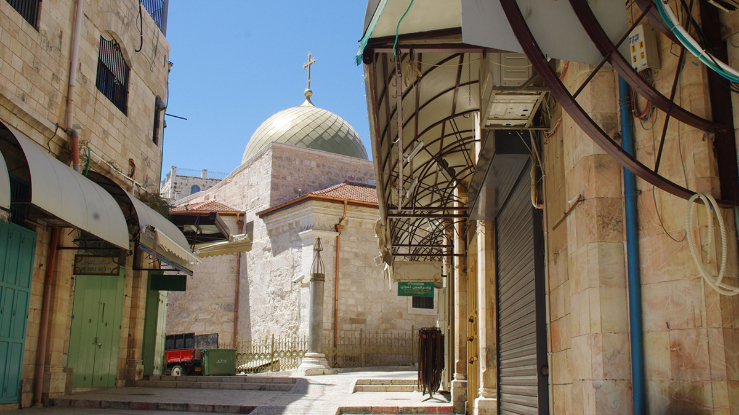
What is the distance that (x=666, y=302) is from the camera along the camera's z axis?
357cm

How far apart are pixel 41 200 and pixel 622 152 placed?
22.8 ft

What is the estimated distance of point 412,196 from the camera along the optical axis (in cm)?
1105

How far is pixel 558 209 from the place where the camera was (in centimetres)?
475

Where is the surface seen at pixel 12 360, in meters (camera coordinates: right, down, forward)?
(-5.26, 2.26, 9.35)

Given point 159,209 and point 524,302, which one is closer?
point 524,302

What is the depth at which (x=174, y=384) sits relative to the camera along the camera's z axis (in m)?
14.6

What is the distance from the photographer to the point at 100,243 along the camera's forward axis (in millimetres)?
11602

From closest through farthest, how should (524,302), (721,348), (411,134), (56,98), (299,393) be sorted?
(721,348)
(524,302)
(411,134)
(56,98)
(299,393)

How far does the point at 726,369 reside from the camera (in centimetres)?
324

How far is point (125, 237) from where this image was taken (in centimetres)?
1016

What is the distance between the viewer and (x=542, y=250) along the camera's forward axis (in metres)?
5.62

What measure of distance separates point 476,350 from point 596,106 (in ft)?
22.1

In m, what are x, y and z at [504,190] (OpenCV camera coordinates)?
(1.57, -0.20, 7.43)

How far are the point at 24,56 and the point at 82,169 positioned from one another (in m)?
2.35

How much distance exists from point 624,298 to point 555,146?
151 cm

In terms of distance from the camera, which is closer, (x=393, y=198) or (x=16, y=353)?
(x=16, y=353)

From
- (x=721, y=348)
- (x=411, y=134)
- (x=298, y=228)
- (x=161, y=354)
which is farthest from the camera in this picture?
(x=298, y=228)

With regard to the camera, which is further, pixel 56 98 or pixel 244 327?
pixel 244 327

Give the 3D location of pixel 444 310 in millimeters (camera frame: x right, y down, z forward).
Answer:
(1949, 2696, 16562)

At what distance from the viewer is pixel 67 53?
10734mm

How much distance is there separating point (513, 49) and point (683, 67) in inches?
39.9

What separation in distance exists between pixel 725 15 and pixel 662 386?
6.92ft
